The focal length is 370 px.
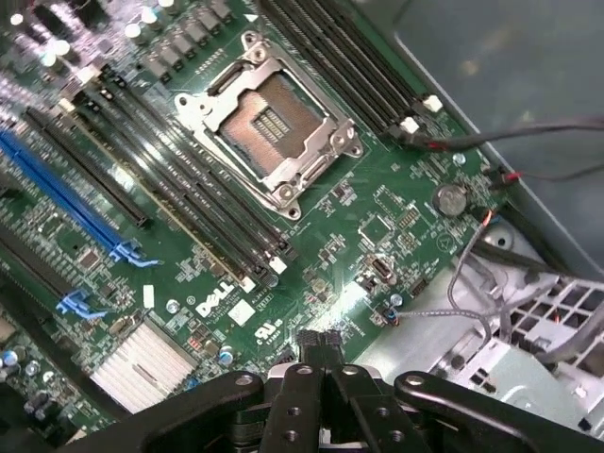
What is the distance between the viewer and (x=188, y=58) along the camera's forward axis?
222 mm

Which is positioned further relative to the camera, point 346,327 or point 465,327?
point 465,327

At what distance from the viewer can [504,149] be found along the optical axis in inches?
9.25

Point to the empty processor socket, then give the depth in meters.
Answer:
(266, 123), 0.227 meters

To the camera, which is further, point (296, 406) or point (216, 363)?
point (216, 363)

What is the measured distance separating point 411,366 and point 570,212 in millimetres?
145

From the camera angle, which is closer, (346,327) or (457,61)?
(457,61)

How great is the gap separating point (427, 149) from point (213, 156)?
5.09 inches

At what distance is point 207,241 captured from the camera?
8.91 inches

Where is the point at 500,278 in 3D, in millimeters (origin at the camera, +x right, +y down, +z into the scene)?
(146, 35, 271)

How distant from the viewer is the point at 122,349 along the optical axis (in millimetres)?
215

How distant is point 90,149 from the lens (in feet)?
0.715

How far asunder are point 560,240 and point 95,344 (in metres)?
0.315

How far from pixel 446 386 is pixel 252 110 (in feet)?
0.603

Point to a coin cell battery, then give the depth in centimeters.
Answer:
(452, 197), 24.0 centimeters

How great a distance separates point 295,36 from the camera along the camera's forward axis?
226 mm

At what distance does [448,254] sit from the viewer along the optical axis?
0.811 ft

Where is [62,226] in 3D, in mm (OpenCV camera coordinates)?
(-141, -3, 218)

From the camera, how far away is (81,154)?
21.5cm
